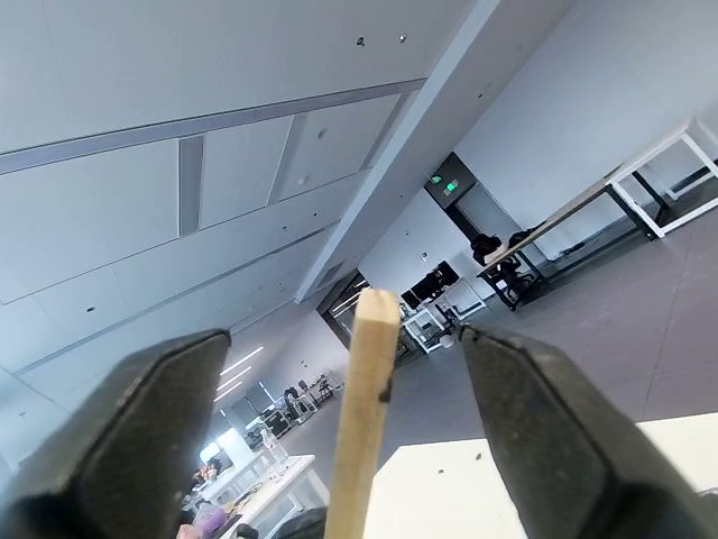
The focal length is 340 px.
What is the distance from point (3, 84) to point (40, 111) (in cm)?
15.4

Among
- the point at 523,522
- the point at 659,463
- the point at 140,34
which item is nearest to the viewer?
the point at 659,463

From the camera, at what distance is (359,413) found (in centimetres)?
9.5

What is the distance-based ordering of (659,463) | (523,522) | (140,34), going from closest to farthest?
(659,463), (523,522), (140,34)

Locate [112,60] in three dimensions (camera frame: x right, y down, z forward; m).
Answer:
(-0.948, -0.938, 1.331)

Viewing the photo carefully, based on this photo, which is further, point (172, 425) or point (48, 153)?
point (48, 153)

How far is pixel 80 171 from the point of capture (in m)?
1.616

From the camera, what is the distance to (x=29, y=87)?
1213mm

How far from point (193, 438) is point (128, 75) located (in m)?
1.875

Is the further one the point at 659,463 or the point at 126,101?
the point at 126,101

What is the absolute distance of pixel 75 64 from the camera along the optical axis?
125.7cm

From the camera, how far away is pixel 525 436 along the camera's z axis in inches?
2.66

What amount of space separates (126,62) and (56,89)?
0.280 metres

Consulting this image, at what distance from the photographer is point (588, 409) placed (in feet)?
0.192

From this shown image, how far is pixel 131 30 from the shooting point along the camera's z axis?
1294mm

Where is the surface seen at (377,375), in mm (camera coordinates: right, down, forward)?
(7, 21, 93)

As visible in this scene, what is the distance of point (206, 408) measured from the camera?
0.270 ft

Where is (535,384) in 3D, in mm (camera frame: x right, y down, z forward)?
(34, 16, 63)

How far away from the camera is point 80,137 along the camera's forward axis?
1.483m

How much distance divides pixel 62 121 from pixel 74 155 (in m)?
0.177

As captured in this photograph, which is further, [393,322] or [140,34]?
[140,34]

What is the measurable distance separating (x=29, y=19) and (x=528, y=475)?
5.761 feet
